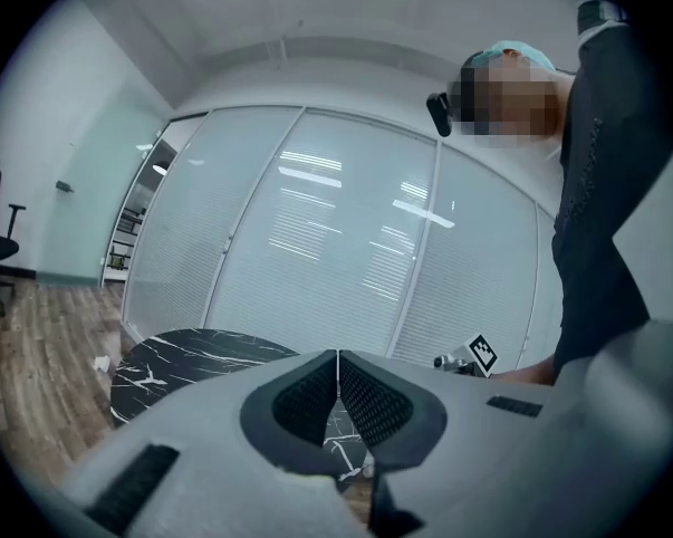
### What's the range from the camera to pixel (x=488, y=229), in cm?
91 centimetres.

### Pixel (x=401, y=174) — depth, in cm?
98 centimetres.

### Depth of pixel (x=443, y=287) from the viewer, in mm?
876 millimetres.

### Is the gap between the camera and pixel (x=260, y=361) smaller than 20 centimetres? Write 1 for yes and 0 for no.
0

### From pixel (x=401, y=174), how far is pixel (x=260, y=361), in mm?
1300 millimetres.

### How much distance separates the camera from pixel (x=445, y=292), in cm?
87 centimetres.

